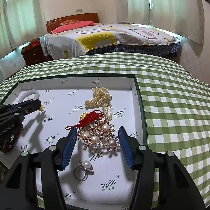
Does the round table near (178, 96) lie beyond 0.26 meters of the camera?

No

I'm checking: the surface at (161, 100) further than 0.4 meters from the camera?

No

What is the depth value of the surface at (22, 111)?

Approximately 0.098 meters

Given the surface at (15, 122) and the surface at (35, 41), return the one closer to the camera.

The surface at (15, 122)

Now find how far the round table near (178, 96) is from the surface at (111, 130).

Approximately 0.181 meters

The surface at (161, 100) and the surface at (15, 122): distance?

Approximately 0.240 meters

distance the surface at (60, 27) and the surface at (165, 64)

Approximately 2.138 meters

